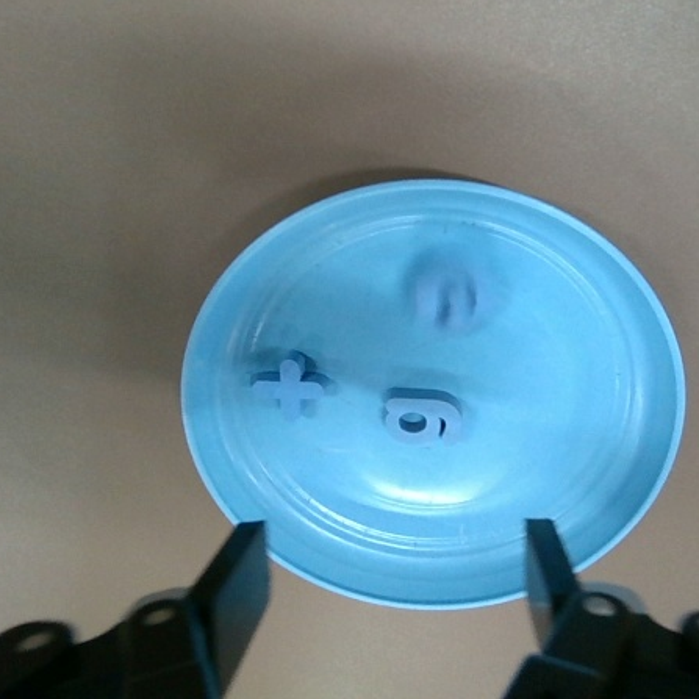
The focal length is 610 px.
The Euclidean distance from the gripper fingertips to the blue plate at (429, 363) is 10.0 cm.
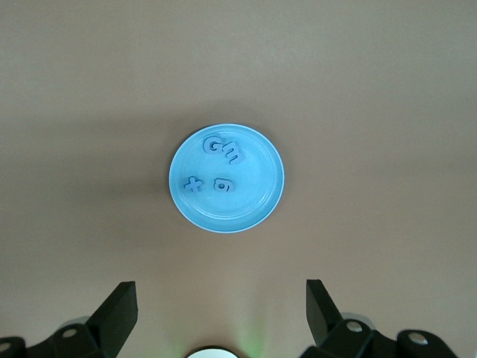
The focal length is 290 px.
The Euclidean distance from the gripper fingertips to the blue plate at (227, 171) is 35.6 cm.
